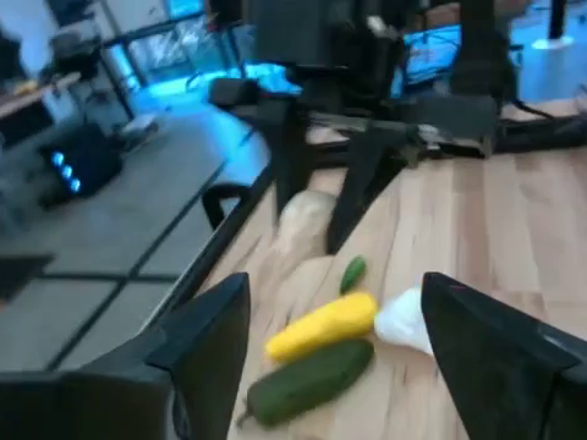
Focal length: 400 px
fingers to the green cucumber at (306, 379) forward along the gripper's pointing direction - 18cm
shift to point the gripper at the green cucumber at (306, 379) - 0cm left, 19cm down
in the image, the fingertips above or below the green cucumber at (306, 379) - above
